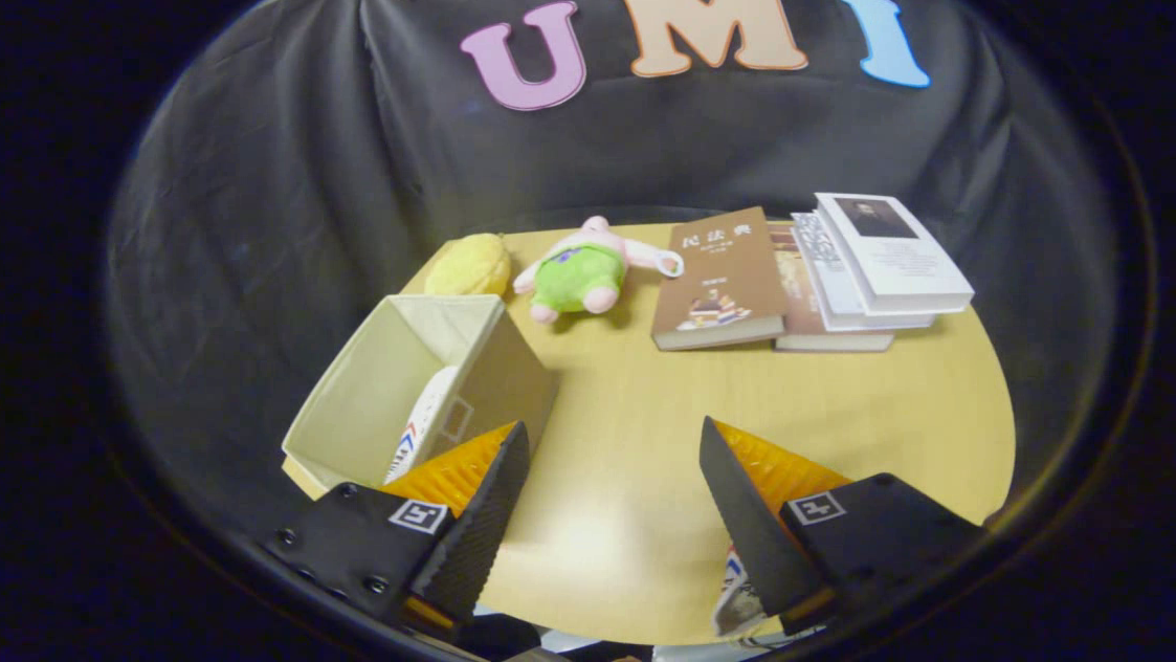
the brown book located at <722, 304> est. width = 7 inches.
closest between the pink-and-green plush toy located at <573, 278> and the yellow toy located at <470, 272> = The pink-and-green plush toy.
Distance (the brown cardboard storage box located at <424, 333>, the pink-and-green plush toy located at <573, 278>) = 9 inches.
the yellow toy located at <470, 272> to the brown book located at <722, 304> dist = 16 inches.
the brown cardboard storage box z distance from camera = 16 inches.
